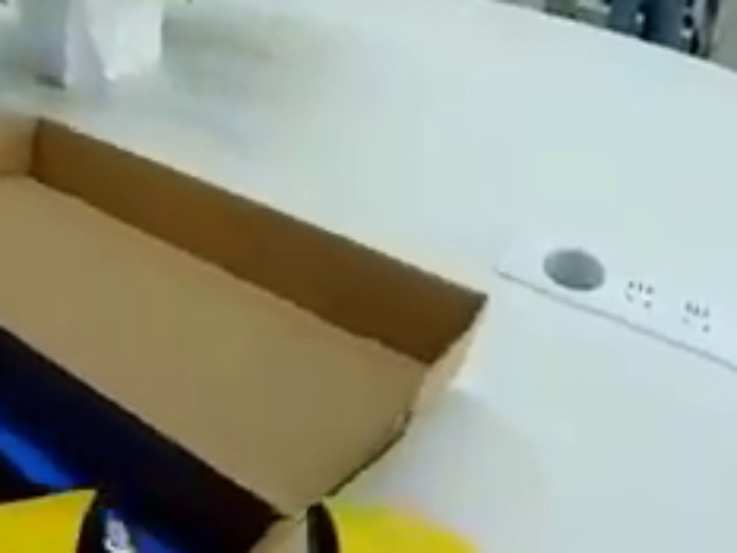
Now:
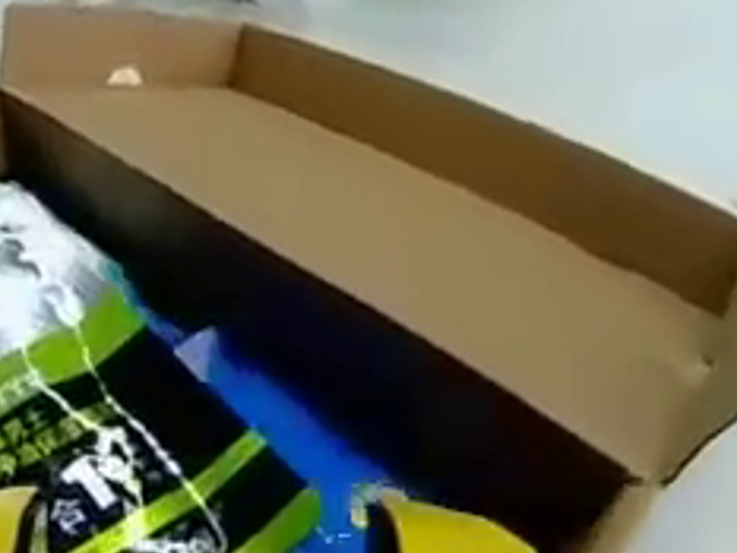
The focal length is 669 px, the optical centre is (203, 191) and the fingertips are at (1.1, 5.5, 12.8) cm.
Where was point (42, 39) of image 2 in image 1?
out of view
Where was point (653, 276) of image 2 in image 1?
[383, 340]
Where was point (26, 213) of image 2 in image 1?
out of view
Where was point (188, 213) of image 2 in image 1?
out of view
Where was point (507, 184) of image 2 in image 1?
[257, 265]
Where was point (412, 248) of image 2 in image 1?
[144, 327]
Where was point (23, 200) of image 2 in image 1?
out of view
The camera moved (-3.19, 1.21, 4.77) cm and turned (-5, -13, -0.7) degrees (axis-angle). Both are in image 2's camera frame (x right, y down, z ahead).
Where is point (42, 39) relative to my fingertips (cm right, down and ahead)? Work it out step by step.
Match in image 1: out of view, so can't triangulate
Estimated depth ≈ 30.8 cm
Right of the camera ≈ -7.7 cm
Down from the camera ≈ -7.3 cm
Offset = (right, down, depth) - fingertips = (-7.7, -7.3, 30.8) - (1.1, 5.5, 12.8) = (-8.8, -12.8, 18.0) cm
Between the fingers? no
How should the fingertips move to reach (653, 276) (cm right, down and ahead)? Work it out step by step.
Match in image 1: (383, 340)
Lens distortion: too large to triangulate
Estimated depth ≈ 22.6 cm
Right of the camera ≈ 18.3 cm
Down from the camera ≈ 3.5 cm
Offset = (right, down, depth) - fingertips = (18.3, 3.5, 22.6) - (1.1, 5.5, 12.8) = (17.2, -2.0, 9.8) cm
Between the fingers? no
